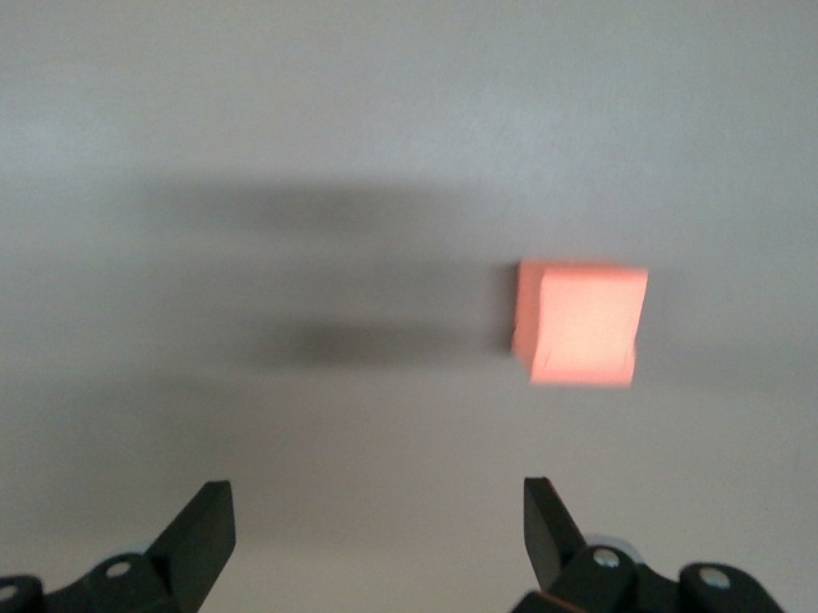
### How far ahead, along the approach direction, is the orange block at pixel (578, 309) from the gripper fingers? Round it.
About 5 in

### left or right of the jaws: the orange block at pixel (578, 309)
Right

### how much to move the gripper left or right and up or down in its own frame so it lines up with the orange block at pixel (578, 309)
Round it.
4 in to the right; 2 in up

